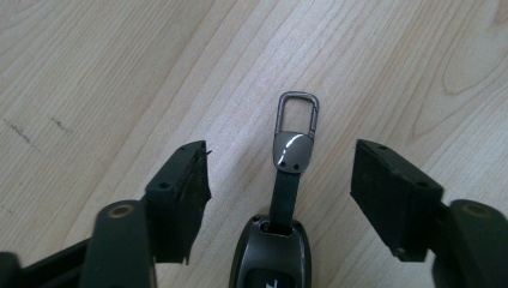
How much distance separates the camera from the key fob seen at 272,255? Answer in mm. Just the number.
127

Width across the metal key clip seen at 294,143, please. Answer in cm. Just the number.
2.0

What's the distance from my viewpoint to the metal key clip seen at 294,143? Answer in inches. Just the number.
5.3

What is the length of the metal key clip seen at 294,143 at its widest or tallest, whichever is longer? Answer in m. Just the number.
0.042

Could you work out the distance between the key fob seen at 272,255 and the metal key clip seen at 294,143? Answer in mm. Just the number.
56

